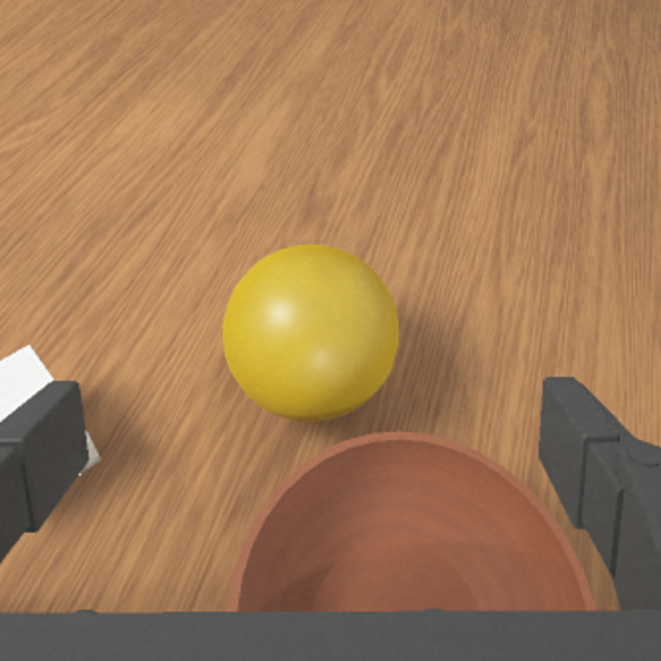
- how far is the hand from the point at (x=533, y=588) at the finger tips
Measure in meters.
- 0.134 meters away.
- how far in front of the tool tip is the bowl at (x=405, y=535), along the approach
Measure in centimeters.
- 8.3 centimeters or so.
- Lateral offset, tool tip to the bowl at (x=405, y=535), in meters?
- It's 0.028 meters right.
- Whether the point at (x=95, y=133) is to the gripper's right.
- No
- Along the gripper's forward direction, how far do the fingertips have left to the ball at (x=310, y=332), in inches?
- Close to 3.4 inches.
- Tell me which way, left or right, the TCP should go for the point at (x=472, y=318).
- Should be right.
